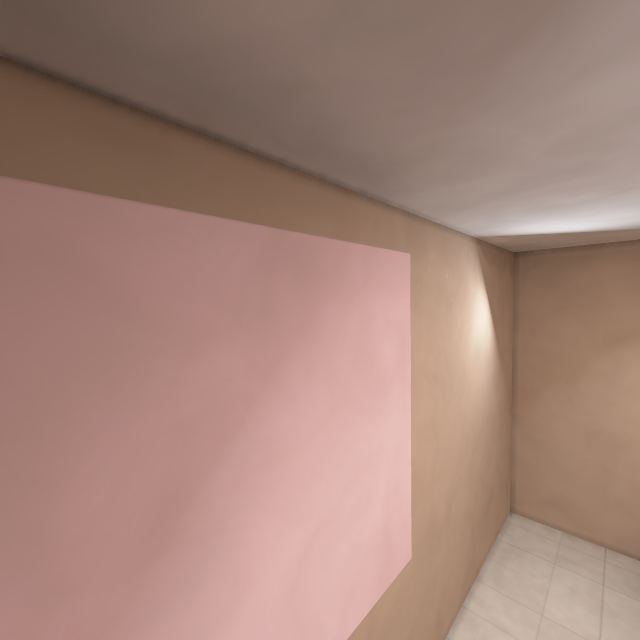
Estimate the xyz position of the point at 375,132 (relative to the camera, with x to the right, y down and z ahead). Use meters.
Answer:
(0.145, -0.489, 0.844)

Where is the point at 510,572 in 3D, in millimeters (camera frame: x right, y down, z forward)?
(1564, 2073, 2655)

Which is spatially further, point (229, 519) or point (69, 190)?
point (229, 519)

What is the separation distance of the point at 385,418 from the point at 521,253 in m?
2.84

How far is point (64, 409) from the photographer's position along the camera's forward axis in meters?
0.50

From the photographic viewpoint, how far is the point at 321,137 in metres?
0.86

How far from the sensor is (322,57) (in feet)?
1.90

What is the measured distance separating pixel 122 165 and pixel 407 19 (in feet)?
2.00

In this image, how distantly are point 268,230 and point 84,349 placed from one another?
449mm

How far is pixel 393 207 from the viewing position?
1.52 metres

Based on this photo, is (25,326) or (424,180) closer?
(25,326)

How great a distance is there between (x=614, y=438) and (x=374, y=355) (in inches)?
119.31

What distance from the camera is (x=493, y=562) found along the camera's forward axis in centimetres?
275.9

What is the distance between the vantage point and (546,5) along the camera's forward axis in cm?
48.4

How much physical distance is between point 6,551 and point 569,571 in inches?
147.44

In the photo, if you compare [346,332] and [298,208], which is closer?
[346,332]

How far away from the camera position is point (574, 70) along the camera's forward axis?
2.056 feet

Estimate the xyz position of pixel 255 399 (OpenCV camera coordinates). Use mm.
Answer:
(-152, 188, 764)

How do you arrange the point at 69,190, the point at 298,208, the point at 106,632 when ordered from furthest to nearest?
the point at 298,208, the point at 106,632, the point at 69,190

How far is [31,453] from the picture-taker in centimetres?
47.4

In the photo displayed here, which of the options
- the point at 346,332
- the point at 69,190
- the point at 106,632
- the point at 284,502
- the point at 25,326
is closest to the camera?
the point at 25,326

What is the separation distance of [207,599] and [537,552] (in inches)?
133.47

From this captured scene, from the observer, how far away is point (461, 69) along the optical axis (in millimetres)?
617
